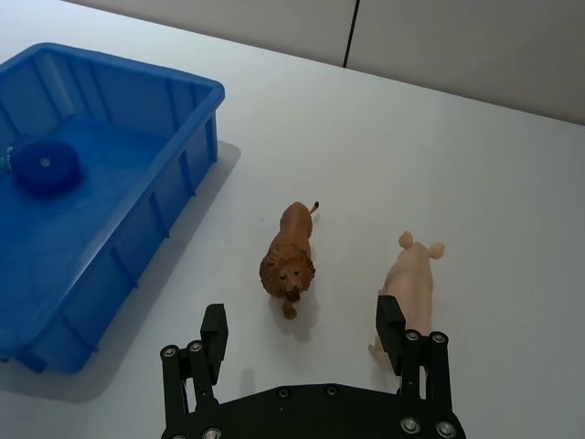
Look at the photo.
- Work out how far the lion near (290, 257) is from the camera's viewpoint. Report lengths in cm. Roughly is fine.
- The image puts the lion near (290, 257) at a depth of 21 cm.
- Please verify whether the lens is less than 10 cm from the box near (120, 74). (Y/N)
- N
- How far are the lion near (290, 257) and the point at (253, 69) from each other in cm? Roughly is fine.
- The lion near (290, 257) and the point at (253, 69) sit about 33 cm from each other.
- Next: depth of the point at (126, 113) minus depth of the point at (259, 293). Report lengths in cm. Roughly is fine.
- The difference in camera distance, the point at (126, 113) minus the point at (259, 293), is 9 cm.
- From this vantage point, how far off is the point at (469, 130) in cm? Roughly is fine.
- The point at (469, 130) has a depth from the camera of 42 cm.
